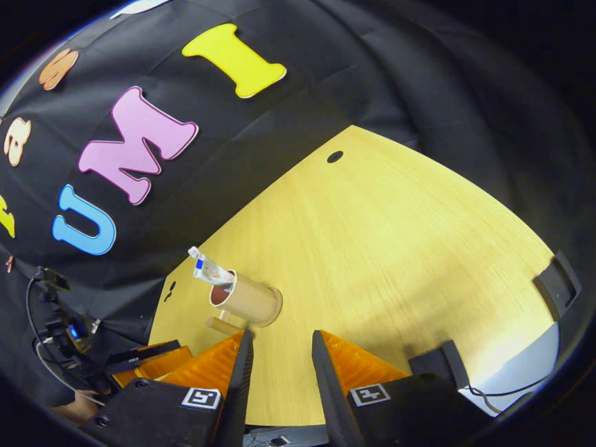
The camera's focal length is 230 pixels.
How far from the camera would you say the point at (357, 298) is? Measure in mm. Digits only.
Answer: 284
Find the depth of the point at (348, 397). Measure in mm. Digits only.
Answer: 65
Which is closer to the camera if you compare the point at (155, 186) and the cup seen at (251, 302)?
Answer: cup seen at (251, 302)
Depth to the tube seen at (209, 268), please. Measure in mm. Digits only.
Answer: 309
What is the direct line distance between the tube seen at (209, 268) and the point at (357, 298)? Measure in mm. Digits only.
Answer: 223
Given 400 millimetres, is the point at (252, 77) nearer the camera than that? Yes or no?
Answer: no
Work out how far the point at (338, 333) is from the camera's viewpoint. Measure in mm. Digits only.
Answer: 264
